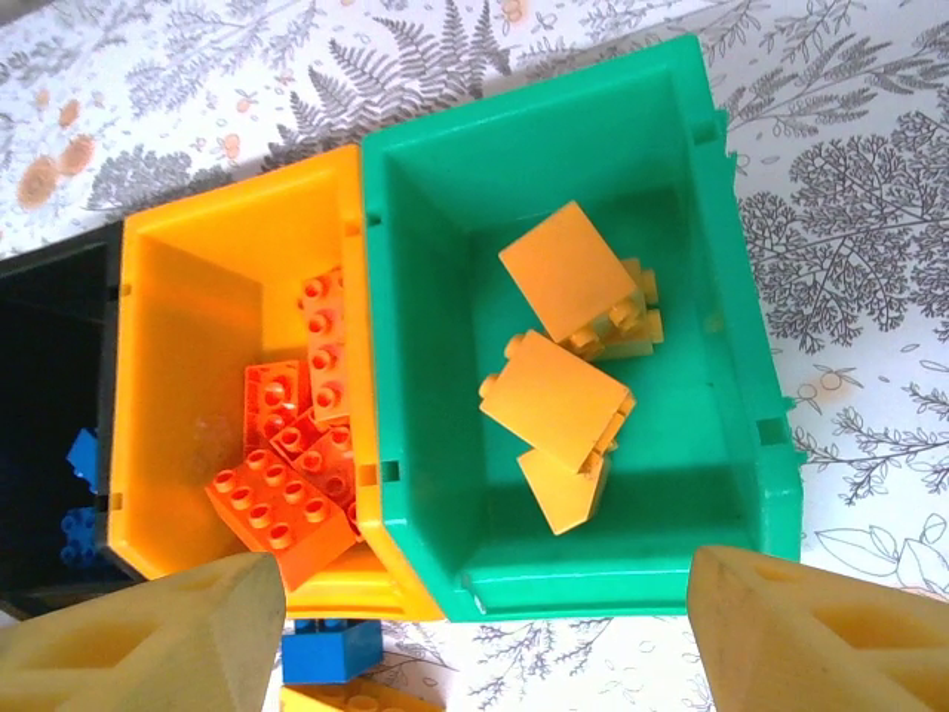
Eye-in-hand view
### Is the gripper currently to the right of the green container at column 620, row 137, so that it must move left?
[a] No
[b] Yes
a

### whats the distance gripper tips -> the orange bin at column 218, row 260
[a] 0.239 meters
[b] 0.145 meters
a

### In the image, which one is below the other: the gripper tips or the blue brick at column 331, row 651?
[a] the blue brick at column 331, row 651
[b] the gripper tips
a

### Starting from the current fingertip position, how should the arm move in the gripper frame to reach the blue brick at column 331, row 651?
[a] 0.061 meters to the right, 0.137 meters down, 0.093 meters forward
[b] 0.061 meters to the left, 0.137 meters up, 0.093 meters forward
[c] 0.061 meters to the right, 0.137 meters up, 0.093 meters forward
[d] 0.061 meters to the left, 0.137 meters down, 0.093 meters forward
d

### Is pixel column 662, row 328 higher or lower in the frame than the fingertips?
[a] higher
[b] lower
a

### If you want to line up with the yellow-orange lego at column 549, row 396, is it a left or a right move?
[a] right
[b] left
a

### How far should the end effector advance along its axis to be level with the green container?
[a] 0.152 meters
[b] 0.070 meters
a

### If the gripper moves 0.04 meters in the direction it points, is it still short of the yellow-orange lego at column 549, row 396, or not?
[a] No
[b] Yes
b

